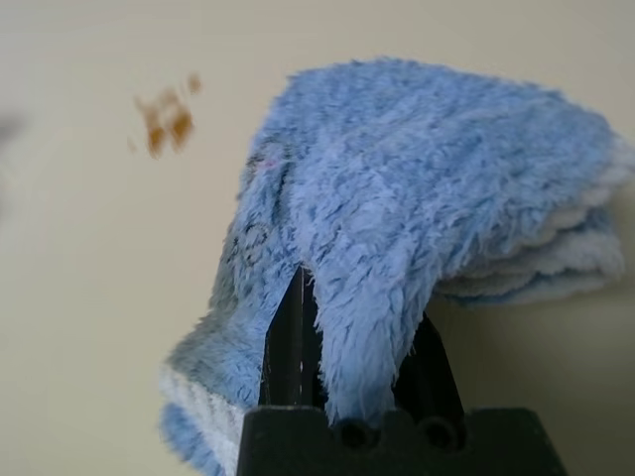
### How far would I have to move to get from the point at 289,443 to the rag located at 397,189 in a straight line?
about 5.4 cm

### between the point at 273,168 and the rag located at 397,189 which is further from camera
the point at 273,168

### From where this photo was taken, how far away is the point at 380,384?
about 6.9 cm

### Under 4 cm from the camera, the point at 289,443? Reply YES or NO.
NO

